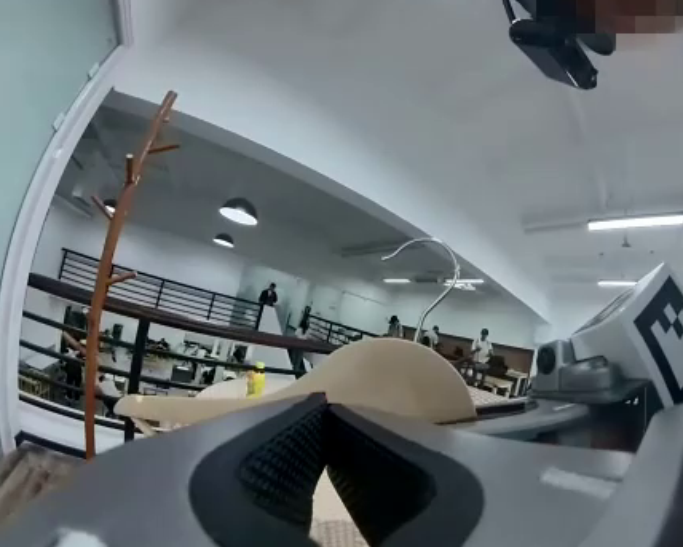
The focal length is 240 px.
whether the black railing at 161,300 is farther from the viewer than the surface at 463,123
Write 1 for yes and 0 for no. 1
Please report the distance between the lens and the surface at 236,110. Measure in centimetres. 138cm
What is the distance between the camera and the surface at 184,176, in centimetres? 478cm
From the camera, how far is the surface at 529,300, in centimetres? 420cm
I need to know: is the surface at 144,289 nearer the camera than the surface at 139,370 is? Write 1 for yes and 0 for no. 0
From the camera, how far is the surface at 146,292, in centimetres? 578cm
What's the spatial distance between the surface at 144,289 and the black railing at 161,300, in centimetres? 62cm
